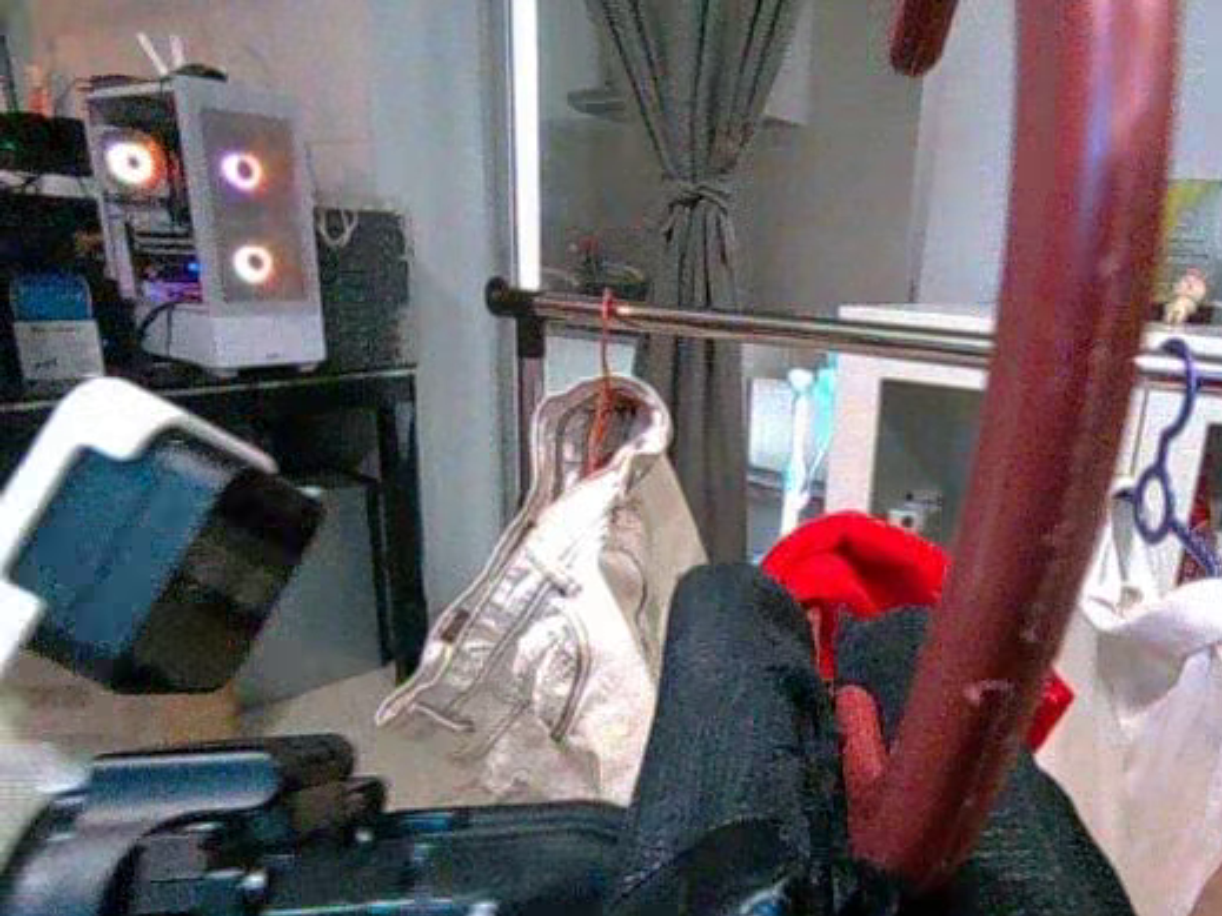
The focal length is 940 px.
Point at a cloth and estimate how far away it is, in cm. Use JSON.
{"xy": [535, 681], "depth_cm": 63.4}
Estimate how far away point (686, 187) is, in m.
1.381
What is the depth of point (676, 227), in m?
1.407
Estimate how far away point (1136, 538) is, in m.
0.527
